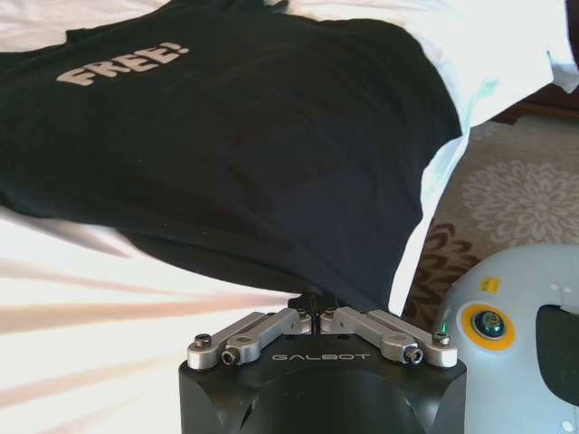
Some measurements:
- how far is it point (297,82) to point (526,167)
(Unit: cm)
- 109.3 cm
- Tell me the distance from the viewpoint to point (526,167). (Unit: cm)
- 116.8 cm
- Point (232,255) is how far from the camera (cm)?
- 24.8 cm
- is point (227,117) behind point (495,267) depth-wise
(Y/N)
- N
- In this photo, does point (51,203) lie less than 50 cm from the point the shot was taken from? (Y/N)
- Y
- Depth reading at point (263,38) (cm)?
- 47.5 cm
